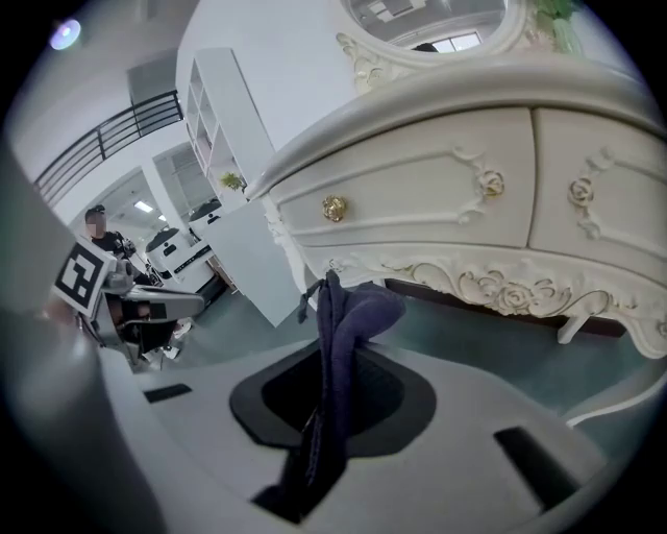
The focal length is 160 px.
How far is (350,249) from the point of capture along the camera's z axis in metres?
0.235

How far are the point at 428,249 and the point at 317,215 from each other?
0.511 ft

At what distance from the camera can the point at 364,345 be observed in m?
0.086

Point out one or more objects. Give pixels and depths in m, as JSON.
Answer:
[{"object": "dark blue cloth", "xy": [340, 335], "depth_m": 0.089}]

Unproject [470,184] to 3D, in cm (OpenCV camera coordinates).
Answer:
(11.5, -6.6, 10.2)

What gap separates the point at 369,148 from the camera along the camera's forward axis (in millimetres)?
135

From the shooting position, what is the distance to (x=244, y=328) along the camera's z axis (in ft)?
3.544

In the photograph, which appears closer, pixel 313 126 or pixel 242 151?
pixel 313 126

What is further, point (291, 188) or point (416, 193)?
point (291, 188)

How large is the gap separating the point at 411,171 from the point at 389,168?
0.022 metres

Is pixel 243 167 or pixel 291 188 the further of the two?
pixel 243 167

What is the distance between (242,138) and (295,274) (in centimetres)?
88.2

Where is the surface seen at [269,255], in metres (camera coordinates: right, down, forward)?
(-0.408, -0.039, 0.909)

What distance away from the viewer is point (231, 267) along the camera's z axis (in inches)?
29.99

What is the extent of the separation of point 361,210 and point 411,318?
73.2 cm

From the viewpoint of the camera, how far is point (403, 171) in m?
0.132

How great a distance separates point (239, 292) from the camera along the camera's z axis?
1.605 meters

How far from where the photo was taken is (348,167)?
15.8 centimetres
